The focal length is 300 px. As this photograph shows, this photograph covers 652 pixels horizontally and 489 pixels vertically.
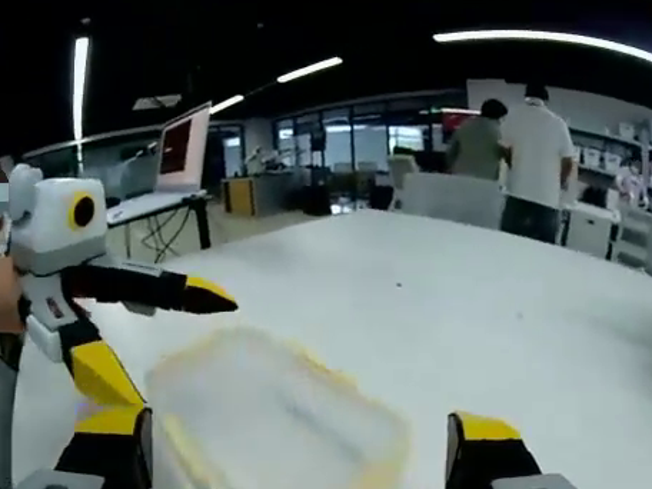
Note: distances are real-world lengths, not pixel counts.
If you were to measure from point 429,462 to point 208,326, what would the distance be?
320mm

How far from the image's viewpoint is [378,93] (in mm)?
5191

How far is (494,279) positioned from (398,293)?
0.680 feet

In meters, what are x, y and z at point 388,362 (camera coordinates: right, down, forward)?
(0.069, 0.124, 0.302)

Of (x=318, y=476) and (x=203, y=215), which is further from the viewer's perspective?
(x=203, y=215)

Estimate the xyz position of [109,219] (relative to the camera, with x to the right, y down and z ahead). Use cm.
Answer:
(-50.6, -7.6, 58.5)

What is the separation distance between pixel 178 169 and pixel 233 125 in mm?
5601

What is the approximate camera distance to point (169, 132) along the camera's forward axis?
33.71 inches

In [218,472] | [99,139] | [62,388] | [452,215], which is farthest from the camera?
[99,139]

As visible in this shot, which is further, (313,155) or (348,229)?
(313,155)

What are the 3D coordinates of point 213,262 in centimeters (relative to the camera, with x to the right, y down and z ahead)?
(-25.3, 3.7, 65.2)

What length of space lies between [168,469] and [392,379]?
223 millimetres

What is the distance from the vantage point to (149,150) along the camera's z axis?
15.798 ft

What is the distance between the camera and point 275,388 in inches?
10.47

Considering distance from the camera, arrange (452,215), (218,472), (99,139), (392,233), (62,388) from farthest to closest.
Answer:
(99,139)
(452,215)
(392,233)
(62,388)
(218,472)

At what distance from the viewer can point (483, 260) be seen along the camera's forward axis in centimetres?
60.7

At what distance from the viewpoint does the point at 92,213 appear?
0.174 meters

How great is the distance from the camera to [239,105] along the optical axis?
223.22 inches

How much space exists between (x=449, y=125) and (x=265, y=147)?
4.193 meters

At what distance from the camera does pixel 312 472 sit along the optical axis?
0.570ft

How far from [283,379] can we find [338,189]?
5.077 m

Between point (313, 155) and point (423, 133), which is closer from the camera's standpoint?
point (423, 133)

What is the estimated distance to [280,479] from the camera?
0.167 m
